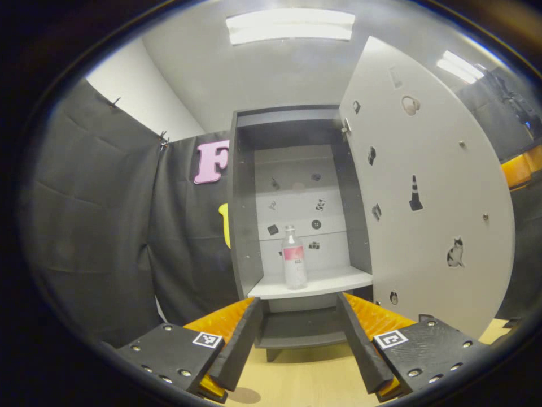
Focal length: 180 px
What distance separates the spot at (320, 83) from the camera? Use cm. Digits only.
195.6
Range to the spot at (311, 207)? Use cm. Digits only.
80.1
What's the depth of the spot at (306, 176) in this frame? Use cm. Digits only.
85.0
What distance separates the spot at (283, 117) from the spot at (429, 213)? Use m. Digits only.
0.593
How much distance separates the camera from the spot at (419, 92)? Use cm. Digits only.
15.4
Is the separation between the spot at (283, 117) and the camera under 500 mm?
No
